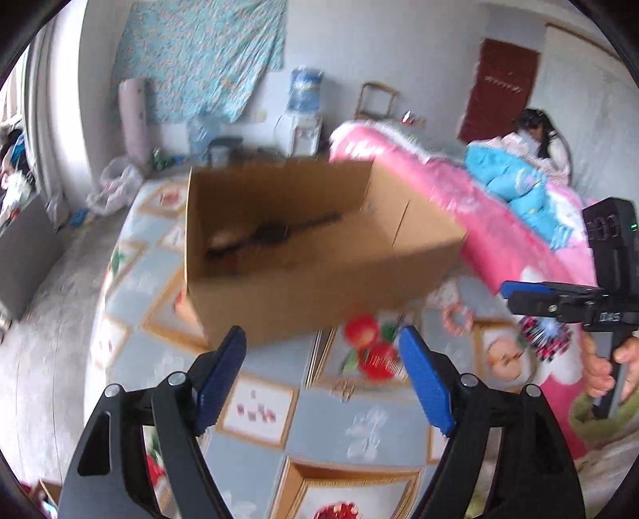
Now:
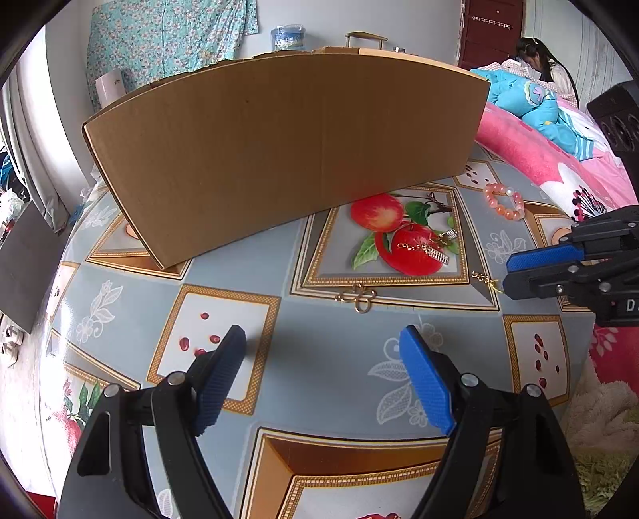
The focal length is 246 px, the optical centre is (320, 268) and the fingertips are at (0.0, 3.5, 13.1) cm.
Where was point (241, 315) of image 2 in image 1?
[276, 398]
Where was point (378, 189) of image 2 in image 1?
[368, 309]
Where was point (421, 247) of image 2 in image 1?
[386, 360]
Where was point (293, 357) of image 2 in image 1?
[306, 422]
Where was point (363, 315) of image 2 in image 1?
[345, 402]
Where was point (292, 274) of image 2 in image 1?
[307, 374]
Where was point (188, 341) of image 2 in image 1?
[243, 408]
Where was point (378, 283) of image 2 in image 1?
[356, 384]
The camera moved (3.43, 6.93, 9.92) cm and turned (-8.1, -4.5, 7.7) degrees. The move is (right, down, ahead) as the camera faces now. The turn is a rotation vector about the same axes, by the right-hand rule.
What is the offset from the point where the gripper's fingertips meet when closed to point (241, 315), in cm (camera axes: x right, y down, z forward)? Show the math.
Same point in image 1: (276, 398)
Lens distortion: large, but it has little effect on this depth
Corrected for the turn = (276, 398) rotated by (8.1, 4.5, -7.7) degrees = (312, 359)
Disparity in x = 312 - 241 = 71 px
Pixels from centre = 312 - 320 = -8 px
Depth = (focal length * move right - pixels from centre * move ahead) / disparity = (246 * 3.43 - (-8) * 9.92) / 71 = (843.78 - (-79.36)) / 71 = 923.14 / 71 = 13.0 cm
Right of the camera: about -4.4 cm
Down from the camera: about 2.6 cm
From the fingertips = (right, down, depth) - fingertips = (-4.4, 2.6, 13.0) - (0.0, 3.5, 13.1) = (-4.4, -0.9, -0.1) cm
Would closing now pinch that exact spot? maybe
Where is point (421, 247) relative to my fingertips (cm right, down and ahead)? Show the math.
Same point in image 1: (386, 360)
Lens distortion: too large to triangulate
Depth: about 15.7 cm
Right of the camera: about 6.9 cm
Down from the camera: about -1.5 cm
From the fingertips = (right, down, depth) - fingertips = (6.9, -1.5, 15.7) - (0.0, 3.5, 13.1) = (6.9, -5.0, 2.6) cm
Would closing now pinch that exact spot? no
